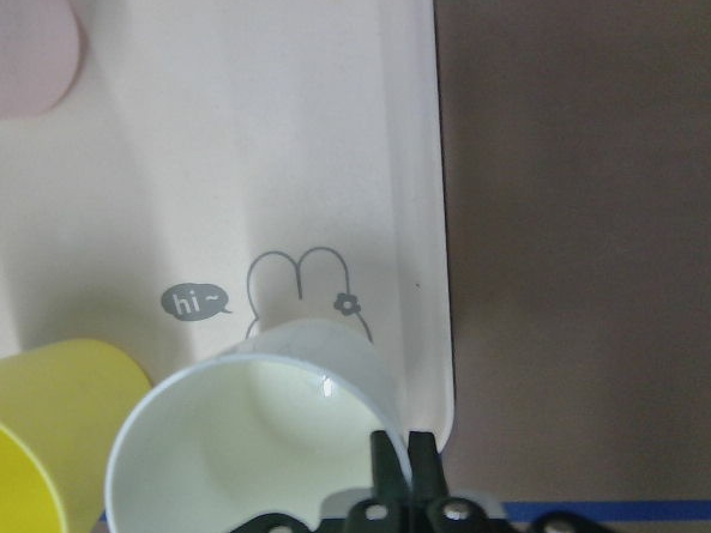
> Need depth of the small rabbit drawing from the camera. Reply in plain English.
In camera coordinates, the small rabbit drawing has a depth of 22.5 centimeters.
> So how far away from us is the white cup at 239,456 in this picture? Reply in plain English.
The camera is separated from the white cup at 239,456 by 20.1 centimeters.
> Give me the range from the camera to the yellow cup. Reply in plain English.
The yellow cup lies at roughly 16.0 centimeters from the camera.
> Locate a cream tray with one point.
281,155
